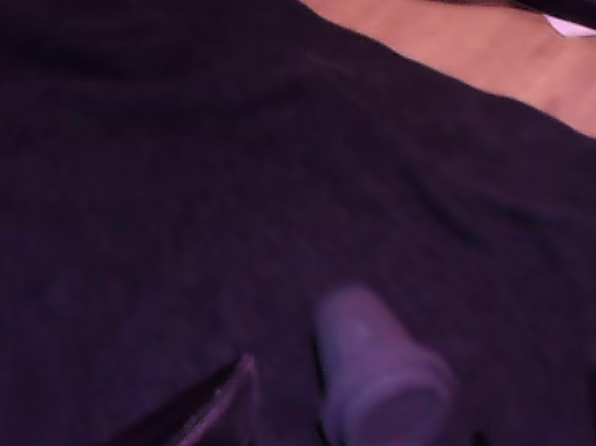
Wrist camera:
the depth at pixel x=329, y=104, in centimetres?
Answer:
It's 28.1 centimetres away.
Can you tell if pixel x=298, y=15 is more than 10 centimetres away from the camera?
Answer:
yes
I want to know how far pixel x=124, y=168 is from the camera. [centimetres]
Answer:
Its depth is about 26.2 centimetres.
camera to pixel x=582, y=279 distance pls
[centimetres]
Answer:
Looks like 22.9 centimetres.
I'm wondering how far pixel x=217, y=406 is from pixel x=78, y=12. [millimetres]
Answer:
About 233 millimetres, straight-line.
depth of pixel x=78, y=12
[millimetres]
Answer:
302 millimetres, roughly.
